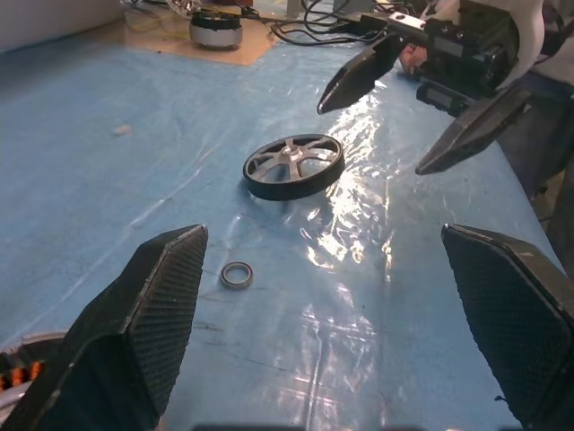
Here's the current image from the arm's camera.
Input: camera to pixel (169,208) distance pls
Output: 26.1 centimeters
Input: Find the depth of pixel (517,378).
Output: 7.0 centimeters
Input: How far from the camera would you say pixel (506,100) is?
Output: 19.1 centimeters
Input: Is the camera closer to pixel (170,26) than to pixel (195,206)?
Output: no
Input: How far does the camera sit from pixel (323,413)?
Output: 15.8 centimeters
